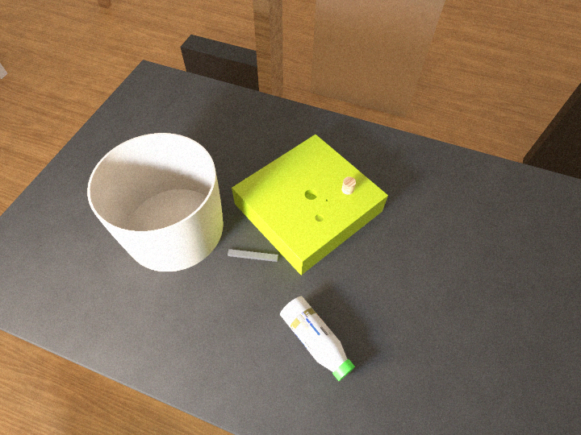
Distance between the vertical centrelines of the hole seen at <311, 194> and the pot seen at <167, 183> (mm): 241
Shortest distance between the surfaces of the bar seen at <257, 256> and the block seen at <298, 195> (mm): 7
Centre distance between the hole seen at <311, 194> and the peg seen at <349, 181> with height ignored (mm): 65
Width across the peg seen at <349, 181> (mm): 21
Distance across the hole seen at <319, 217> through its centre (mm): 15
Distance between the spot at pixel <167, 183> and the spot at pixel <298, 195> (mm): 242
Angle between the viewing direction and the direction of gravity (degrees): 32
